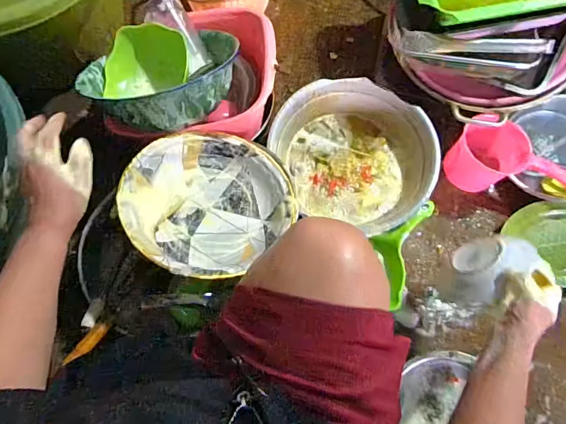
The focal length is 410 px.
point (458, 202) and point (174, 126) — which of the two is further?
point (458, 202)

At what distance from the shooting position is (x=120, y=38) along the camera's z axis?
0.764 meters

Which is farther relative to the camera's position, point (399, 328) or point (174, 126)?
point (399, 328)

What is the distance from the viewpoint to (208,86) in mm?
664

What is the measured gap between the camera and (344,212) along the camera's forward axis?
0.857 m

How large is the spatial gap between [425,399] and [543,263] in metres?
0.318

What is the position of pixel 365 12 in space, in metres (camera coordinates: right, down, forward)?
(0.211, -0.508, 1.039)

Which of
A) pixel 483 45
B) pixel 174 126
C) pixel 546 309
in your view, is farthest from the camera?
pixel 483 45

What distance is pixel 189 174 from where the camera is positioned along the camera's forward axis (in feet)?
2.352

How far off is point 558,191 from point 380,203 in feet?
1.268

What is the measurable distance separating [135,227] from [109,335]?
0.231m

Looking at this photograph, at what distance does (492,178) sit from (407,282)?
30.2 cm

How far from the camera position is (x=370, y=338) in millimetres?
408

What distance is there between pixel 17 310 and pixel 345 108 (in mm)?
721

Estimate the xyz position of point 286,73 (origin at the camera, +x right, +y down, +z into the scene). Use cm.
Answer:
(0.9, -34.1, 100.8)

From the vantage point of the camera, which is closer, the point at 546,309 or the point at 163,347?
the point at 546,309

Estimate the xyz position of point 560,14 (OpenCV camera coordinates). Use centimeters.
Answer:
(53.8, -38.3, 79.2)

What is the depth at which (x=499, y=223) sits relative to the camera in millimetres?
893

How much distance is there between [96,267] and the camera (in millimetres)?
756

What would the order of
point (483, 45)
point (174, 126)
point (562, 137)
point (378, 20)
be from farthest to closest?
1. point (378, 20)
2. point (562, 137)
3. point (483, 45)
4. point (174, 126)

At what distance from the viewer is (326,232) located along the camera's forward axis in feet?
1.304

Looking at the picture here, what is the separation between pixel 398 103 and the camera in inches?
33.78

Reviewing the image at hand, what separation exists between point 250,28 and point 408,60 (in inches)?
12.87
